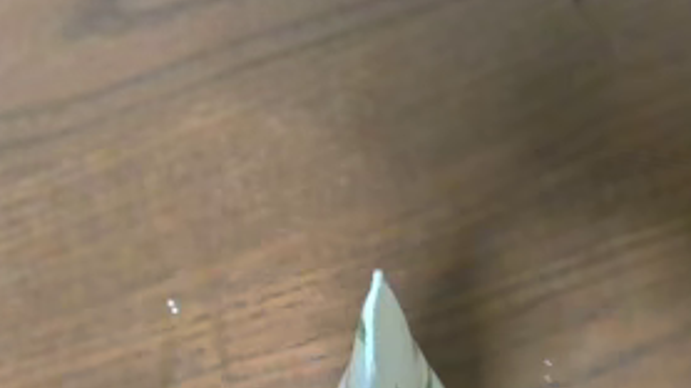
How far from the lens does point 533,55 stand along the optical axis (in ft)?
0.948

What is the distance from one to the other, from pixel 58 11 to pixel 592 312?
243 millimetres

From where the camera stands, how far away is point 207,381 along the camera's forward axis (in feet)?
0.938

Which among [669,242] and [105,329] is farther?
[105,329]

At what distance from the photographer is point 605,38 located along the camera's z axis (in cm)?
28.5

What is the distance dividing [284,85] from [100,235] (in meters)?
0.090

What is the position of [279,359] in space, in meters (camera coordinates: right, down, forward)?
(-0.023, 0.059, 0.282)

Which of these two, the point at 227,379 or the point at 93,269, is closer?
the point at 227,379

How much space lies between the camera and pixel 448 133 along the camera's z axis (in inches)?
11.38

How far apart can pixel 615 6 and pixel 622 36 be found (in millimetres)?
11

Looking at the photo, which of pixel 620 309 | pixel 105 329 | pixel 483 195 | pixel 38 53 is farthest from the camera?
pixel 38 53

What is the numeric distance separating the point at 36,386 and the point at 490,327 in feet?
0.562

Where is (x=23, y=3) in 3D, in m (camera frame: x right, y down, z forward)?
(-0.133, -0.078, 0.348)

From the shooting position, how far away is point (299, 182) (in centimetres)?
29.7

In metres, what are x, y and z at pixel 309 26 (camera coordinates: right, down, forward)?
(-0.013, -0.063, 0.314)

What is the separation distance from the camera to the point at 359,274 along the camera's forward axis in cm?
28.3

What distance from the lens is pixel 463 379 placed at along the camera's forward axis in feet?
0.869

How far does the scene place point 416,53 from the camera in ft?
0.984

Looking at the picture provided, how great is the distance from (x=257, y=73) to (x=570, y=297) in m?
0.143

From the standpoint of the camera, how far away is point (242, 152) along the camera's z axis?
1.005 feet

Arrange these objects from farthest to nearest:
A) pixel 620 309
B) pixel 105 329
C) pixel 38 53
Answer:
pixel 38 53 → pixel 105 329 → pixel 620 309

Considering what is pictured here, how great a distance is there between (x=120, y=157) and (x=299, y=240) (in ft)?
0.266

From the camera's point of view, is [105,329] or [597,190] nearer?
[597,190]
